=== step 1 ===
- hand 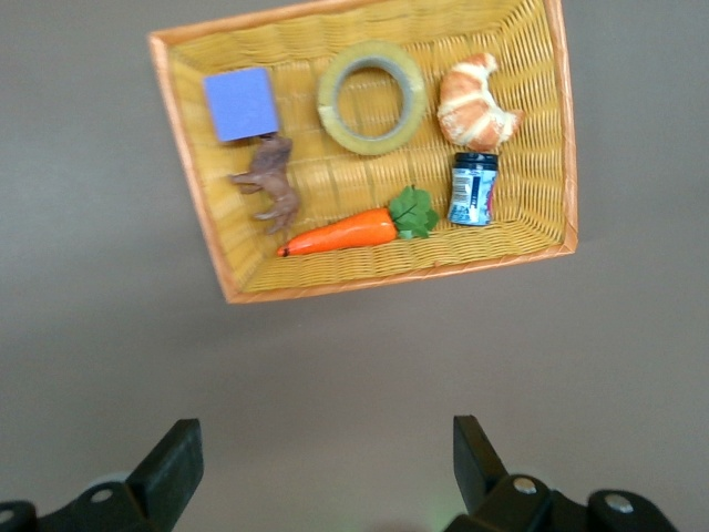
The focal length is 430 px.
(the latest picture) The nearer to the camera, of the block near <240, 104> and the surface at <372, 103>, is the block near <240, 104>.
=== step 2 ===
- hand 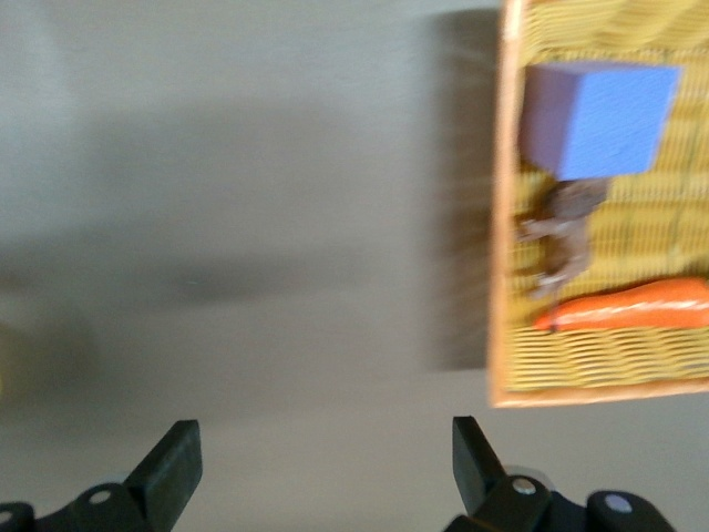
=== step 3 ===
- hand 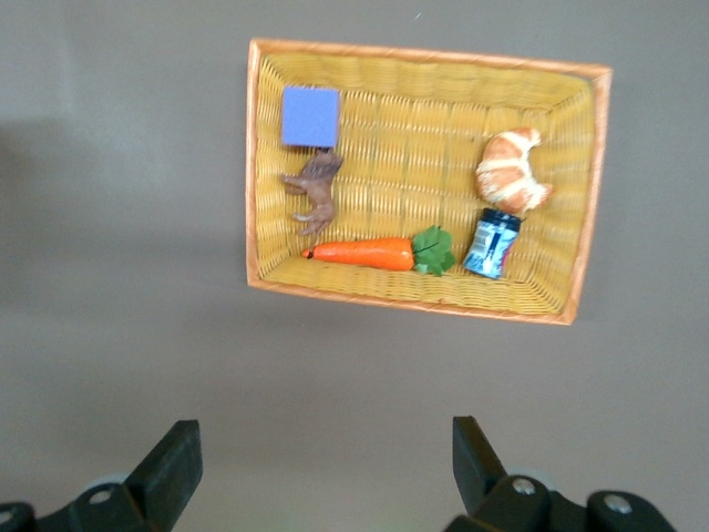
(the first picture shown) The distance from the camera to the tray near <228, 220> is 18.7 in.
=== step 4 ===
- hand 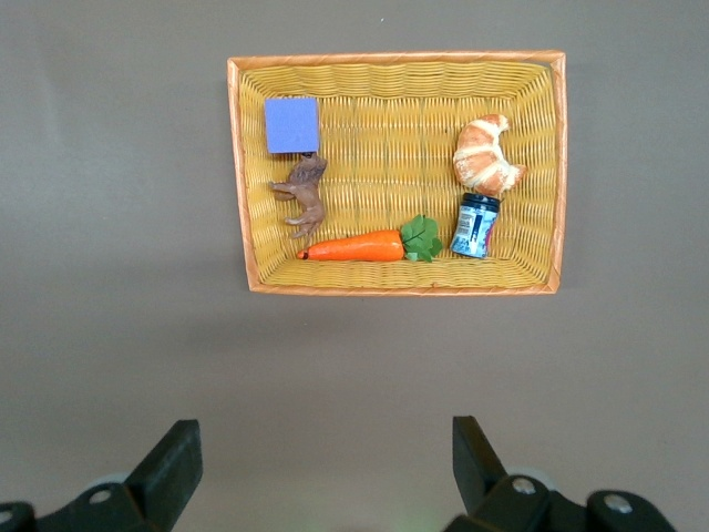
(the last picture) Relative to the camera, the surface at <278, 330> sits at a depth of 24.4 in.
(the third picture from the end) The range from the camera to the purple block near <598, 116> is 9.6 in.
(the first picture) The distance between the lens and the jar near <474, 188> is 18.1 in.
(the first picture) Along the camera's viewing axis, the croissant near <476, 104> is 17.3 in out.
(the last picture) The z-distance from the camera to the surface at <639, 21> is 20.9 in.
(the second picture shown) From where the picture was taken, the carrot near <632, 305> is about 13.7 in away.
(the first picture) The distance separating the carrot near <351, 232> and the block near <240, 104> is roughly 6.9 in.
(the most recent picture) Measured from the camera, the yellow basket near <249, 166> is 20.6 in away.
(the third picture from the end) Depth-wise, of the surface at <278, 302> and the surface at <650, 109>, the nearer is the surface at <650, 109>.
